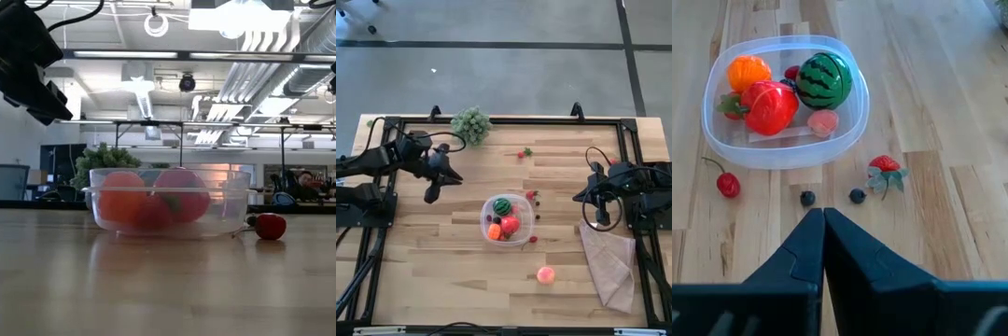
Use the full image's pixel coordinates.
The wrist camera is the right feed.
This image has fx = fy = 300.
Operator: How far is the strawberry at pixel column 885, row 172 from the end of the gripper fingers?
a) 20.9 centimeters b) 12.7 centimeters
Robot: a)
